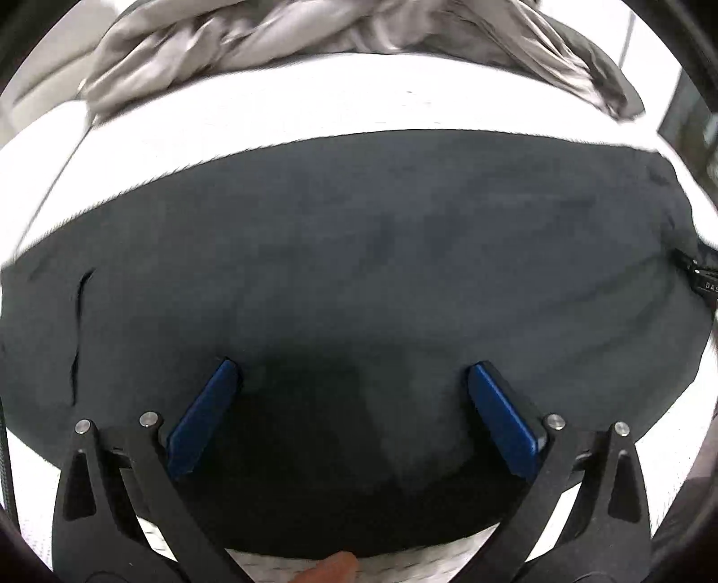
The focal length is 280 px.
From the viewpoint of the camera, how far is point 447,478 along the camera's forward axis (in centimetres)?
9.6

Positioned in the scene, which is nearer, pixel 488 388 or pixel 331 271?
pixel 488 388

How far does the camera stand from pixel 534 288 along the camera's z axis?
0.470 ft

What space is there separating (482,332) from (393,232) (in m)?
0.07

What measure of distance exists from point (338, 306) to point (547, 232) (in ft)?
0.53

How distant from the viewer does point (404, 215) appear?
16.4 centimetres

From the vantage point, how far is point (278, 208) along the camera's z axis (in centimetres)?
16.5

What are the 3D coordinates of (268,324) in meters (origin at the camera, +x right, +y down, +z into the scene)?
(-0.041, 0.019, 0.130)

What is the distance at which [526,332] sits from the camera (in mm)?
130

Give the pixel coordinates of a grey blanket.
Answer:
(278, 32)

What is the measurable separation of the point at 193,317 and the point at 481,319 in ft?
0.50

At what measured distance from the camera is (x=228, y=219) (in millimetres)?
161

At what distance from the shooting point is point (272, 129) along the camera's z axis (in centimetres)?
23.6

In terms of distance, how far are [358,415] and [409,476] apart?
3.7cm

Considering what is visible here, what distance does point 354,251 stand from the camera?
0.494 ft

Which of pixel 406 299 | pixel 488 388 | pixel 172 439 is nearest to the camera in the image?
pixel 172 439

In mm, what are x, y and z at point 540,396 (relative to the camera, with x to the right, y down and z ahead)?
(98, 59, 113)

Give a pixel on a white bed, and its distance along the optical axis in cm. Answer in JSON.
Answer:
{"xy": [278, 107], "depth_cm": 26.7}
